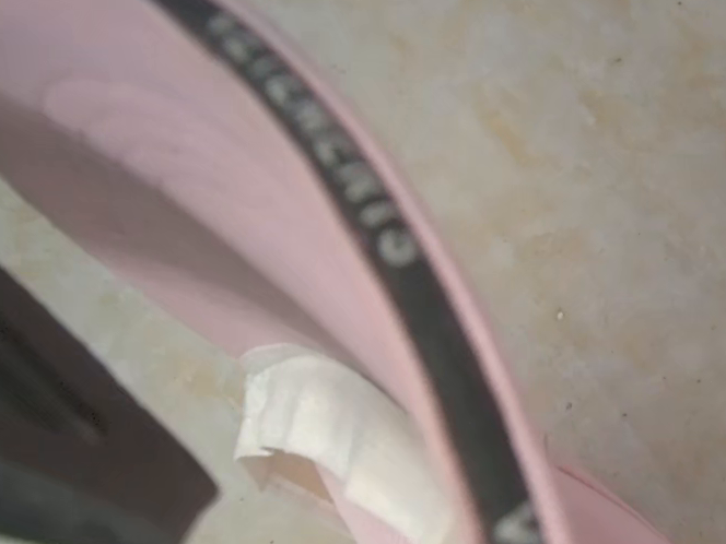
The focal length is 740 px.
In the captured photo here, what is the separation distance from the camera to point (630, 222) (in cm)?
35.7

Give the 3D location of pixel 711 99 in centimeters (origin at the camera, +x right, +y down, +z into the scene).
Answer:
(18.5, -9.0, 37.4)

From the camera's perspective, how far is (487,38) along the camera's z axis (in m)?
0.44

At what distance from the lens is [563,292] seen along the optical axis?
0.35m

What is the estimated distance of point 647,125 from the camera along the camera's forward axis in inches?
14.98

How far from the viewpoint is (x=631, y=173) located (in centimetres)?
37.0

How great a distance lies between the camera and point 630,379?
0.32 meters

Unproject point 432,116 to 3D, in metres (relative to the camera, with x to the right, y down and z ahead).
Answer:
(0.041, -0.079, 0.429)

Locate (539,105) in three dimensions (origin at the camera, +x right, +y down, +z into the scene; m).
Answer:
(0.097, -0.086, 0.410)

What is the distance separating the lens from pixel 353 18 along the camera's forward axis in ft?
1.58

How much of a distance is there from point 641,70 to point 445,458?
389mm

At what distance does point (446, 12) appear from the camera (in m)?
0.46

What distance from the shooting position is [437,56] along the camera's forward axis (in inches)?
17.63
